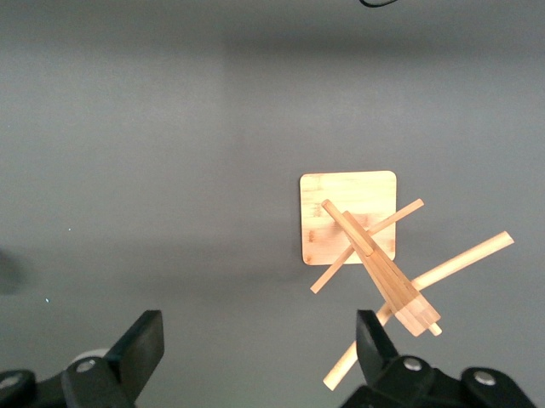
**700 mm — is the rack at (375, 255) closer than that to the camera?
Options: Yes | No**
Yes

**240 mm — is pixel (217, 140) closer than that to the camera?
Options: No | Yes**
No

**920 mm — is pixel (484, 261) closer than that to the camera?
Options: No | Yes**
Yes

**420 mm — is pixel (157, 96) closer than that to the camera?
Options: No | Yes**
No

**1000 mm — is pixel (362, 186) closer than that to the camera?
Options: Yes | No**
Yes

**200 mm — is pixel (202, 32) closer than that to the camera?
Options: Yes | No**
No

